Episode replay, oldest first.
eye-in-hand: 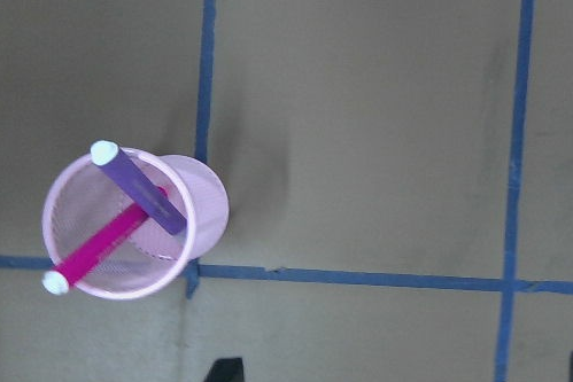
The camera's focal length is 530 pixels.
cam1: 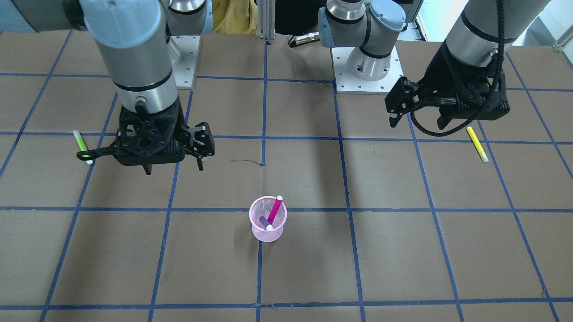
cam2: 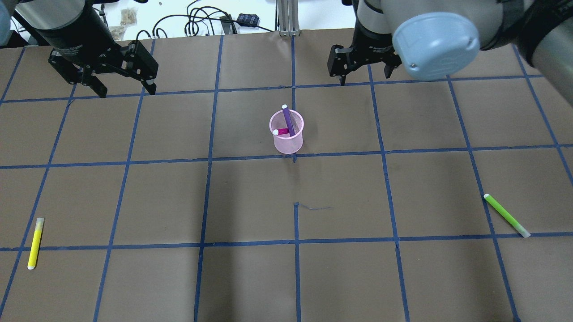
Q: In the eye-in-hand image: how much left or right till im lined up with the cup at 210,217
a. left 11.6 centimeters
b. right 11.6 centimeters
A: a. left 11.6 centimeters
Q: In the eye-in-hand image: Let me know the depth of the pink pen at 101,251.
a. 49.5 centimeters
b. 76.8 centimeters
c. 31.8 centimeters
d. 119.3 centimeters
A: c. 31.8 centimeters
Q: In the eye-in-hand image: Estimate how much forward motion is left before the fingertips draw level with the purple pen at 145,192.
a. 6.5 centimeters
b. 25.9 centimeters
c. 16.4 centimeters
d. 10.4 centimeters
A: c. 16.4 centimeters
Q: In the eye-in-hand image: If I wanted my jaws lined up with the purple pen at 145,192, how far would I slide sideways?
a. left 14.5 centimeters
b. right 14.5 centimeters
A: a. left 14.5 centimeters
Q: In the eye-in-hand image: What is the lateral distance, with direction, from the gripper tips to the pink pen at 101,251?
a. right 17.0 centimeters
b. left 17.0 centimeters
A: b. left 17.0 centimeters
